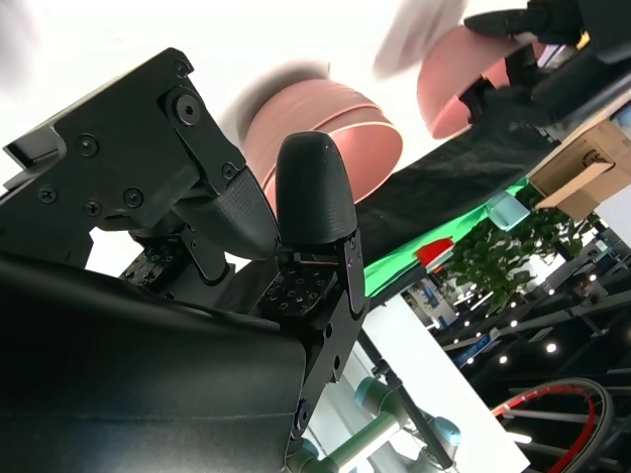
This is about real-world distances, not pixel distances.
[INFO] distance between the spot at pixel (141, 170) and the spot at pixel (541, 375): 5.93 metres.
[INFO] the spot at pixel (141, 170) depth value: 0.08 metres.
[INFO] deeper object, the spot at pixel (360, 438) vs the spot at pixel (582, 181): The spot at pixel (582, 181).
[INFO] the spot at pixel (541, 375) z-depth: 4.95 metres.
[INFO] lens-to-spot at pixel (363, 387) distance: 1.44 metres.
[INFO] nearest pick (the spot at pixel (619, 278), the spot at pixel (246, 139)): The spot at pixel (246, 139).
